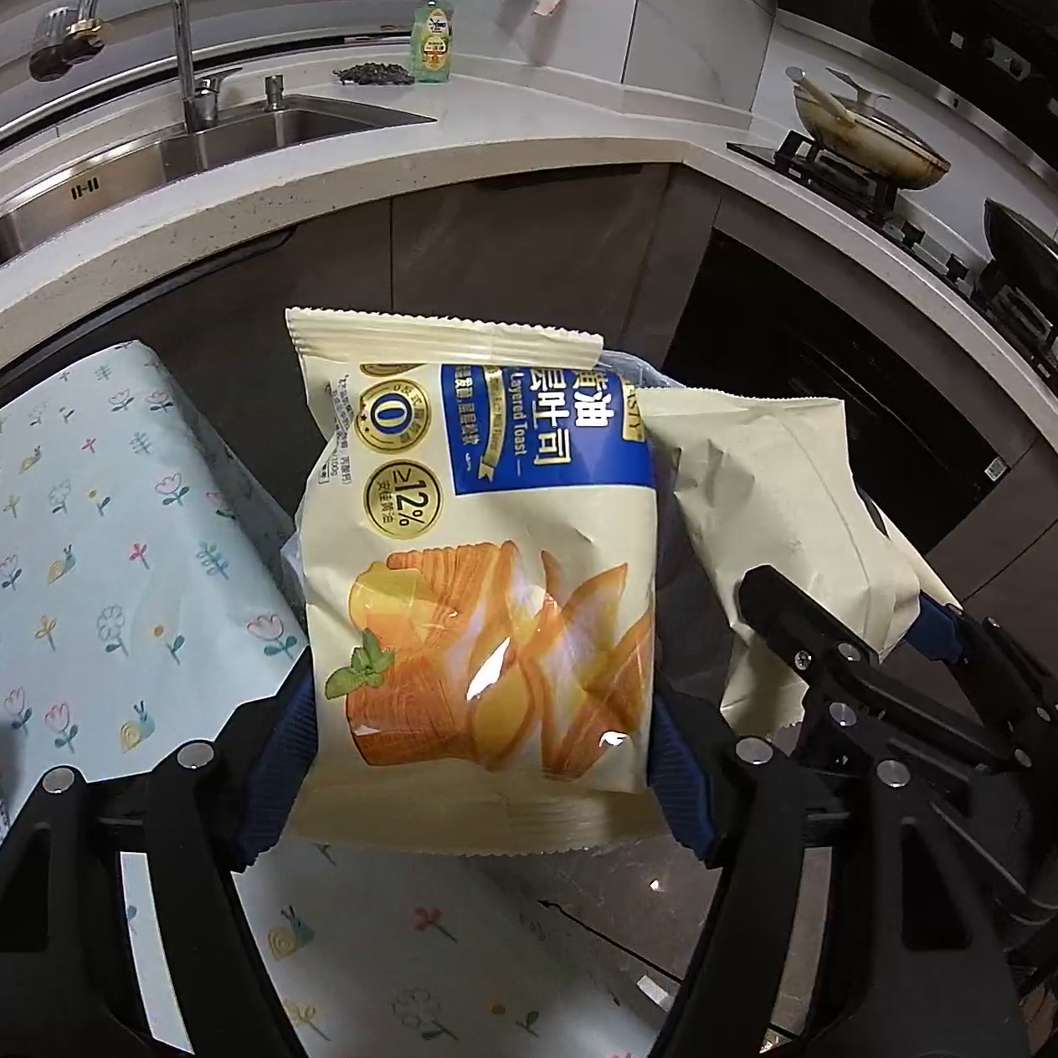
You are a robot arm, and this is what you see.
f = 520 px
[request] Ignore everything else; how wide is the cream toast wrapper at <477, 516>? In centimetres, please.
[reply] 6.7
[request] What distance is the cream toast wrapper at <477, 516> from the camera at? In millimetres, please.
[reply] 96
